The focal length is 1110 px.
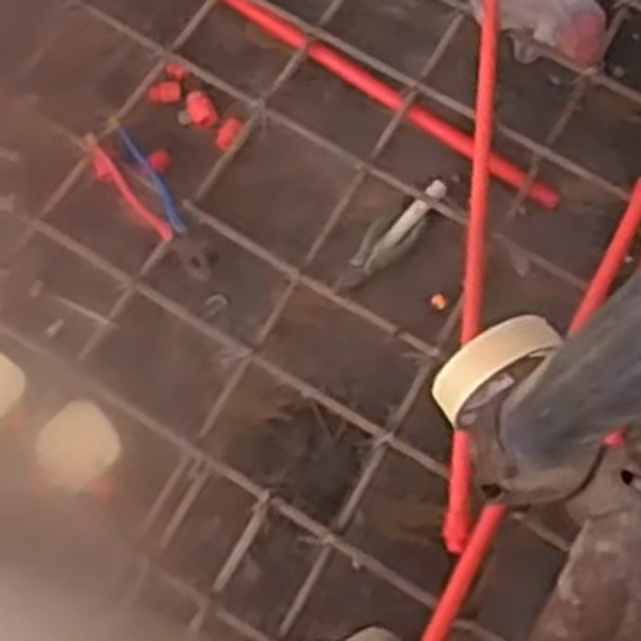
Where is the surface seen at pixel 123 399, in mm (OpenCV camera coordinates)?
(-243, 94, 1375)

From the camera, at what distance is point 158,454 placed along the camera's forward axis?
133.8 centimetres

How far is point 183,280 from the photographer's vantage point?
1.422m

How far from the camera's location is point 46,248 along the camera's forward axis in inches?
56.04

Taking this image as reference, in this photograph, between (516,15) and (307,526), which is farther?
(516,15)

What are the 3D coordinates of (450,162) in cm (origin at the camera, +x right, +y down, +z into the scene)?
(17.5, -21.6, 150.3)

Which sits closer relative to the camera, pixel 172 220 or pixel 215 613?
pixel 215 613

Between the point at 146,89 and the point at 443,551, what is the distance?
27.96 inches

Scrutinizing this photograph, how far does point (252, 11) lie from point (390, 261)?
0.410 meters

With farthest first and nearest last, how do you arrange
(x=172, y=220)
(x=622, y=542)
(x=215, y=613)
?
(x=172, y=220), (x=215, y=613), (x=622, y=542)

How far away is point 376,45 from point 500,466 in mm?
1002

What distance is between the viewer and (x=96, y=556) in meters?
1.279

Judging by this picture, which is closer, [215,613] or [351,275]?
[215,613]

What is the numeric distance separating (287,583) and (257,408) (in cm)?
22.0

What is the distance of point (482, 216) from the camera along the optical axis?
56.01 inches

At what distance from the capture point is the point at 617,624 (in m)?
0.644

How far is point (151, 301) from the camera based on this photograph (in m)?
1.402

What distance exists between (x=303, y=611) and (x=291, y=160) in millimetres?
564

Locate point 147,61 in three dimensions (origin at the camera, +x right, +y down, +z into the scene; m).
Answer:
(-0.242, -0.362, 1.507)

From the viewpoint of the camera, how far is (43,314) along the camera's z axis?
140.3 centimetres

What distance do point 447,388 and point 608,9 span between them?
989 mm

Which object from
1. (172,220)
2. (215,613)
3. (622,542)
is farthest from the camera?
(172,220)

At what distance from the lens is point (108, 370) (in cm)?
138.4
